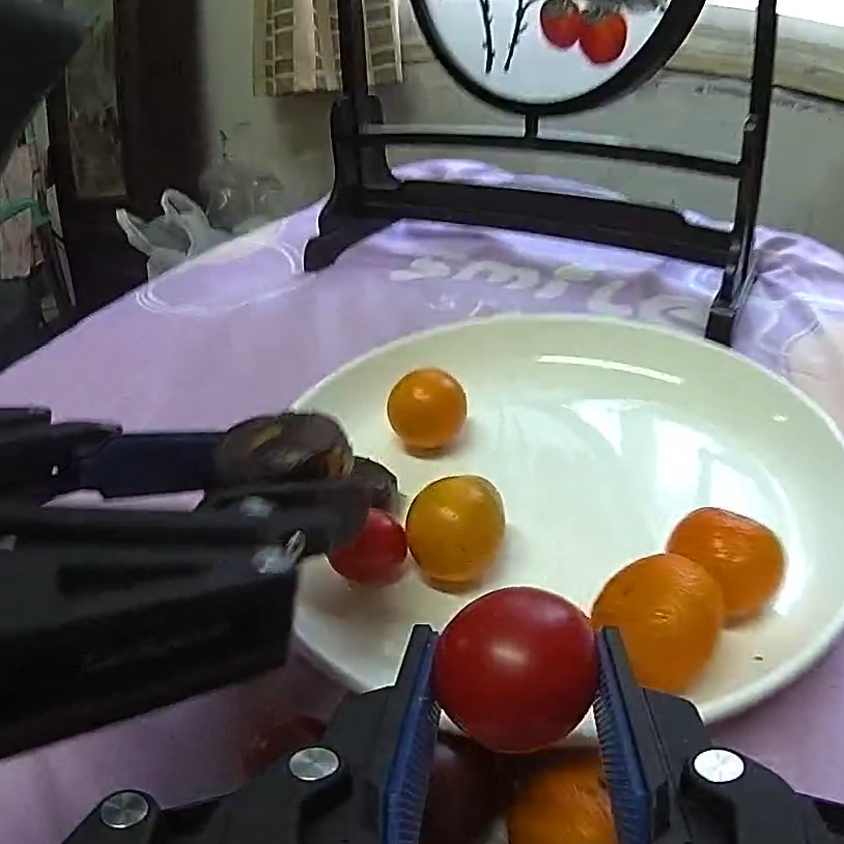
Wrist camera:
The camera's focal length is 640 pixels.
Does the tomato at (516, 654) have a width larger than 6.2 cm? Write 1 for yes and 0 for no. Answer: 0
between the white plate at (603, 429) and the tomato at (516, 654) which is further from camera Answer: the white plate
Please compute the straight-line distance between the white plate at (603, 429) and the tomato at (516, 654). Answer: 21.9 cm
